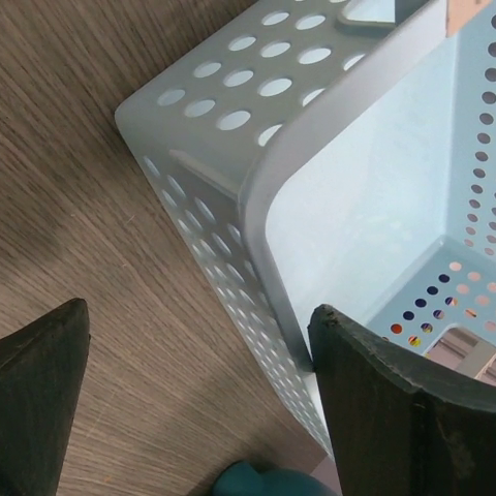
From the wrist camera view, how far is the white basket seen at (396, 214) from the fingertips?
Approx. 7.9 in.
